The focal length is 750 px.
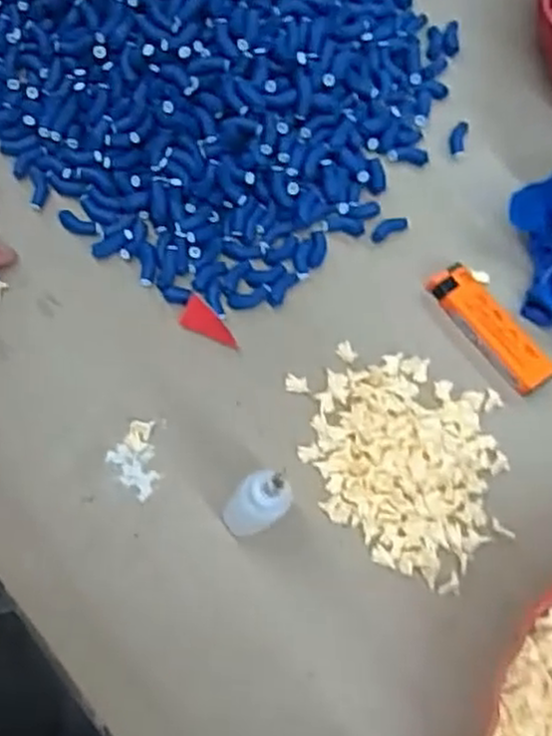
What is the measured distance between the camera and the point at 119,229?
41.9cm

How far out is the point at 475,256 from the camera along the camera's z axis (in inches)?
17.97

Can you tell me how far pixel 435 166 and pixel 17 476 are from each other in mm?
308

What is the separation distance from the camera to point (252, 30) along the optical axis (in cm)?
43.3

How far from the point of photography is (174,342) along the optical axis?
1.342ft

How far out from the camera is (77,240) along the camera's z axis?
0.42 m

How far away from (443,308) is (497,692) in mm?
197

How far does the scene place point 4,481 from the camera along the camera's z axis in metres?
0.38

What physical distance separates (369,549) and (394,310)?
13.4 centimetres

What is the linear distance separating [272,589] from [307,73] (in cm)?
28.6

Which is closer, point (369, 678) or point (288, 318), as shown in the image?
point (369, 678)

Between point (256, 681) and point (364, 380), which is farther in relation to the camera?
point (364, 380)

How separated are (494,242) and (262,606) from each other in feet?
0.81

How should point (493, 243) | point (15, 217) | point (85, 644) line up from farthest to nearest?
point (493, 243) > point (15, 217) > point (85, 644)

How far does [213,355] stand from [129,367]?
1.85 inches

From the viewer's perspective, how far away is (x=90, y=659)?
0.36 metres

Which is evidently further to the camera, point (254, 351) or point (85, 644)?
point (254, 351)

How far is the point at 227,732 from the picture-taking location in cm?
36.3

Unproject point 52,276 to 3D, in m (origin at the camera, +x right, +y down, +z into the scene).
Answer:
(-0.129, -0.052, 0.412)

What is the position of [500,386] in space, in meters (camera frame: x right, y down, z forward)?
(0.118, 0.011, 0.430)

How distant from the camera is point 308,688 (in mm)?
369

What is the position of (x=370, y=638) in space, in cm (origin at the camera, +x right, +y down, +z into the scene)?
(4.3, 13.2, 37.6)

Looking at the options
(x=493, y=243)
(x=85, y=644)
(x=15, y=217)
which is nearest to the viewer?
(x=85, y=644)
